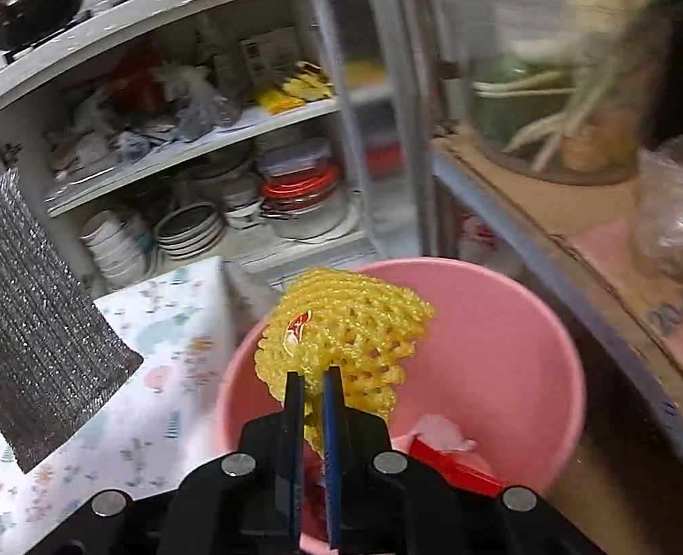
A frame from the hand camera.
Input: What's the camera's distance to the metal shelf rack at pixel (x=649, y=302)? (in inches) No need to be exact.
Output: 8
